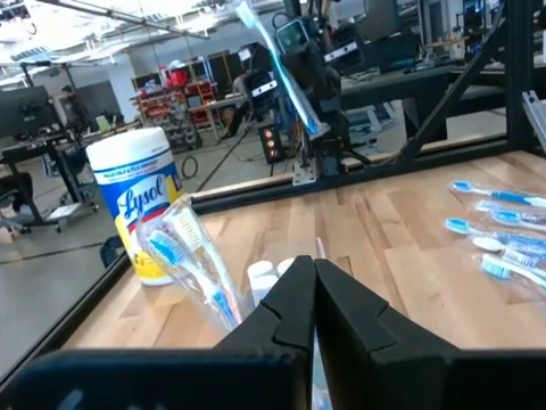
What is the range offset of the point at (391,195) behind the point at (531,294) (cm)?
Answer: Roughly 29.7cm.
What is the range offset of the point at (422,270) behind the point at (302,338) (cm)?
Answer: Roughly 38.0cm.
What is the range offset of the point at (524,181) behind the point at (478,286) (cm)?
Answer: Roughly 19.2cm.
